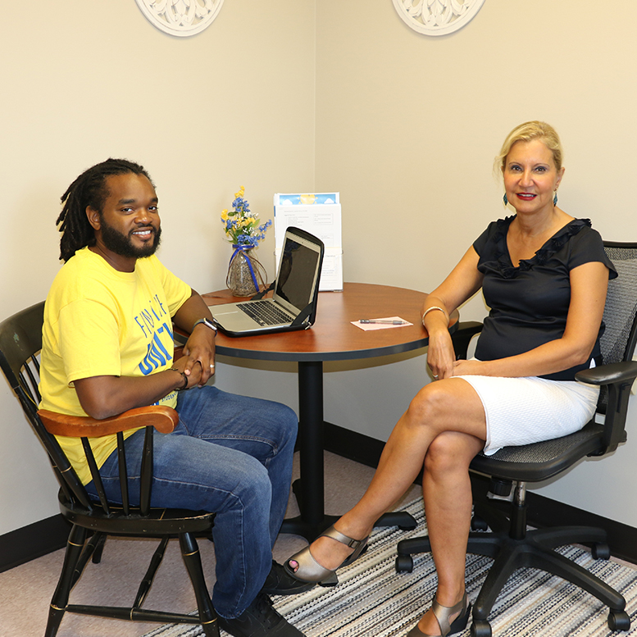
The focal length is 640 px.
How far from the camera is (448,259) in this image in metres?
2.63

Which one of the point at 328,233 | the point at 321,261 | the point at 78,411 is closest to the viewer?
the point at 78,411

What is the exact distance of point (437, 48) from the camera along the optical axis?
252 centimetres

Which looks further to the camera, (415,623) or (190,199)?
(190,199)

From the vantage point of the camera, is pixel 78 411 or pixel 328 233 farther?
pixel 328 233

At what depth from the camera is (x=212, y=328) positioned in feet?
6.63

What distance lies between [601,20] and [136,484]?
2.00m

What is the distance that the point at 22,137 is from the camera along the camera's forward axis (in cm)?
206

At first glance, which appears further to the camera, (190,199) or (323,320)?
(190,199)

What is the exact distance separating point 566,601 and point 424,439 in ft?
2.52

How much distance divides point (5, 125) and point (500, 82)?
1704 mm

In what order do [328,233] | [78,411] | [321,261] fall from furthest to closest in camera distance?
[328,233] → [321,261] → [78,411]

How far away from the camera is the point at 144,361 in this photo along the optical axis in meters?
1.77

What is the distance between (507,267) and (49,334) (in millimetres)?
1391

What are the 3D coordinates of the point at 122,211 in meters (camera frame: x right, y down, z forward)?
(-0.52, -0.29, 1.71)

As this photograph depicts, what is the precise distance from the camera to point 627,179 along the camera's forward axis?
2.11 meters

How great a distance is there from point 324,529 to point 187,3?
6.64ft

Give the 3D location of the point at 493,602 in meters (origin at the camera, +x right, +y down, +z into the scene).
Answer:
(0.51, 0.83, 1.88)

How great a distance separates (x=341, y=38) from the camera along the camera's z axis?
2854 millimetres

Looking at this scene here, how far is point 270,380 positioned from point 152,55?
1.49m

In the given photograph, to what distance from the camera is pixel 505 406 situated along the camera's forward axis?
1.79 m

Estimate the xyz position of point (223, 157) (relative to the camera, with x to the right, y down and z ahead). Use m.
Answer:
(-0.40, -0.67, 2.68)

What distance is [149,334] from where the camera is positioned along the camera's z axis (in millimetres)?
1797
